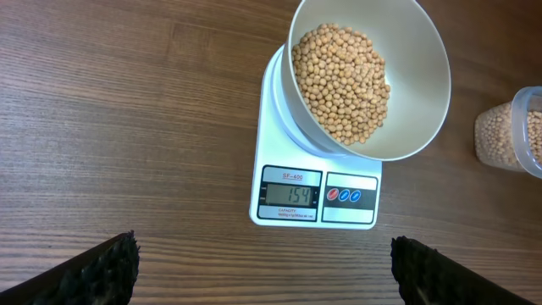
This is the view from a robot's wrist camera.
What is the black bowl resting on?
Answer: The bowl is white, not black, and it is resting on a digital scale.
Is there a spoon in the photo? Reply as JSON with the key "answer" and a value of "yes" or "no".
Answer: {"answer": "no"}
Find the gripper-frame vertical offset from the pointing axis to the beans located at (344,80). Answer in metres.
Answer: 0.015 up
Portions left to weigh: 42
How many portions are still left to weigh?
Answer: 42 portions
What's the lateral misalignment of the bowl located at (416,93) relative to the jaws, in metres?
Answer: 0.151 to the right
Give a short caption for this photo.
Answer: Weighing dried beans on a wooden table
Gripper pointing at the scale located at (315,195) with under 0.05m of offset from its axis? Answer yes or no.
Answer: no
